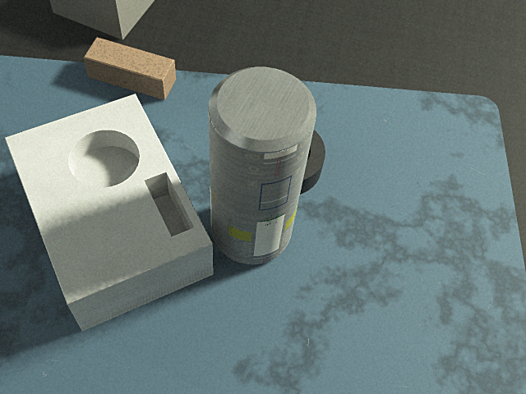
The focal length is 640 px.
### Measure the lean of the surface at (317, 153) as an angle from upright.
about 90 deg

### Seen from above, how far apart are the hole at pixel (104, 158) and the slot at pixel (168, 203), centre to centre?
about 5.2 cm

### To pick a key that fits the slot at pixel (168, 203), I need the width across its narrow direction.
about 1.4 cm

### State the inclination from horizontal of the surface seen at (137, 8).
about 90 deg

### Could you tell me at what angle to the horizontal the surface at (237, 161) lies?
about 90 deg

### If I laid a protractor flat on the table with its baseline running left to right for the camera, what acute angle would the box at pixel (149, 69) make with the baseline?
about 18 deg

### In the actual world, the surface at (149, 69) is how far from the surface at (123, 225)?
about 14.2 cm

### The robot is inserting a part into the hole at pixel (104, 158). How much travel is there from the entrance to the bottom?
about 1.8 cm

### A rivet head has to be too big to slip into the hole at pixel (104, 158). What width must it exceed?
about 4.3 cm

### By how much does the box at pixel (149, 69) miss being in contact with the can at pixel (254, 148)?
about 9.9 cm

